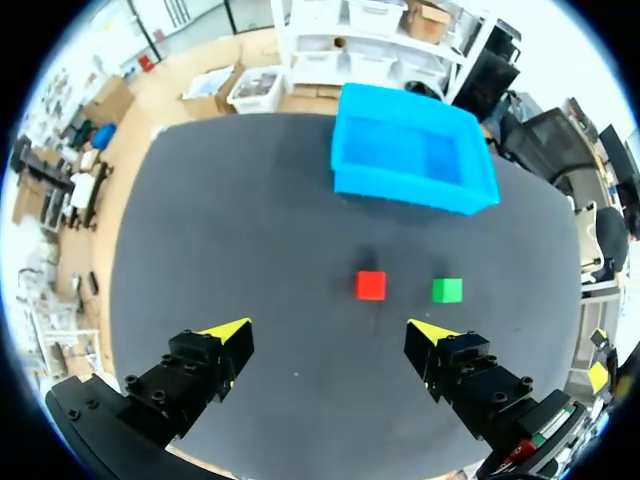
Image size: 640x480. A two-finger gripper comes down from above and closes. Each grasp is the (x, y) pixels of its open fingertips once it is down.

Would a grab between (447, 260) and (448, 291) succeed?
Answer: No

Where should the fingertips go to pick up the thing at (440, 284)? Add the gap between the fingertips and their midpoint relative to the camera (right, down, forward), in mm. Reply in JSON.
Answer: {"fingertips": [[424, 313], [460, 269]], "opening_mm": 83, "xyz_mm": [155, 62, 250]}

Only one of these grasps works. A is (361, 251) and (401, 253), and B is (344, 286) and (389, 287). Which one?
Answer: B

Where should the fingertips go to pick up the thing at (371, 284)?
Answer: [[346, 285], [387, 286]]

